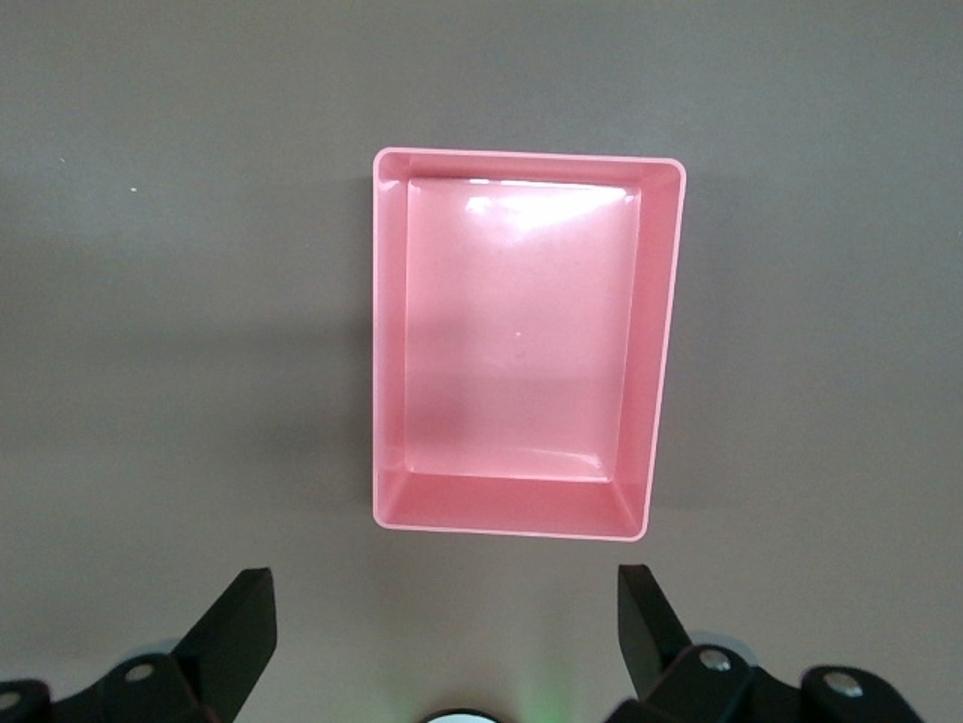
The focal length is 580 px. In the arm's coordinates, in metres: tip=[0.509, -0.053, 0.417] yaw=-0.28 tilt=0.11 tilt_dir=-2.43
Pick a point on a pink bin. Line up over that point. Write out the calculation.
Pink bin: at (527, 264)
Going straight down, the gripper lands at: (495, 335)
Error right in the picture ≈ 0.031 m
Error up in the picture ≈ 0.070 m
Picture right, in the arm's axes = (cos(yaw), sin(yaw)) = (cos(-0.28), sin(-0.28)) = (0.961, -0.276)
Picture up, in the arm's axes = (-sin(yaw), cos(yaw)) = (0.276, 0.961)
Move = error right × picture right + error up × picture up = 0.031 × (0.961, -0.276) + 0.070 × (0.276, 0.961) = (0.049, 0.059) m
Target = tip + move = (0.509, -0.053) + (0.049, 0.059) = (0.558, 0.006) m
Length of the move = √(0.049² + 0.059²) = 0.077 m
Lined up before moving (within 0.02 m)? 0.077 ≥ 0.02, so no
